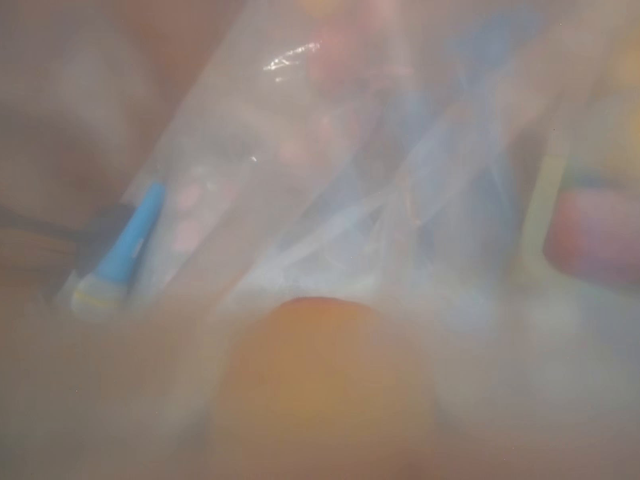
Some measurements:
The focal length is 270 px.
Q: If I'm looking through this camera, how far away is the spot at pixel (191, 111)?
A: 40.9 cm
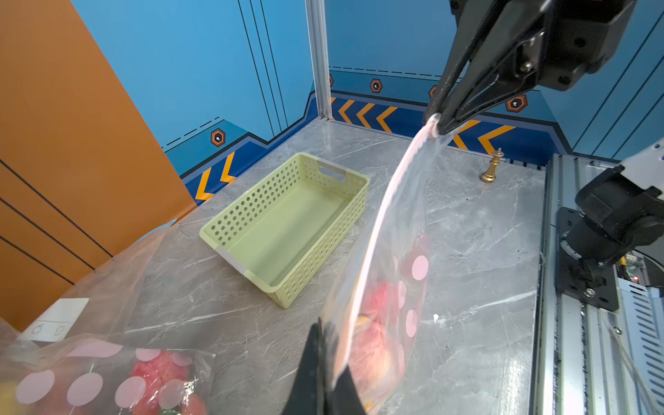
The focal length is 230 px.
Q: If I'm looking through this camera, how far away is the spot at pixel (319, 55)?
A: 81.8 cm
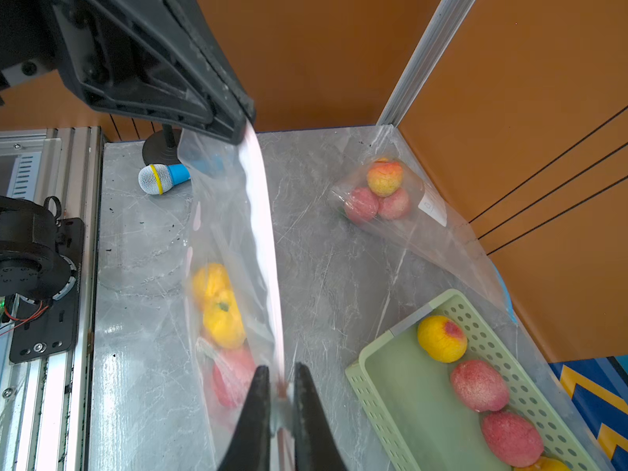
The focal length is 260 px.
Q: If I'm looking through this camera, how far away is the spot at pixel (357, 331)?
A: 44.9 cm
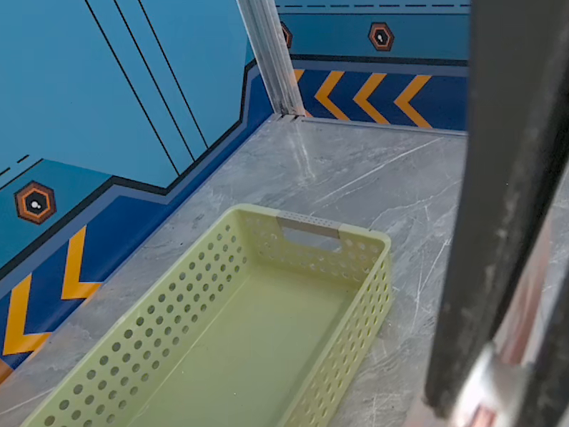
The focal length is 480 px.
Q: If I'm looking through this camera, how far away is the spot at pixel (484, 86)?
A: 6.1 cm
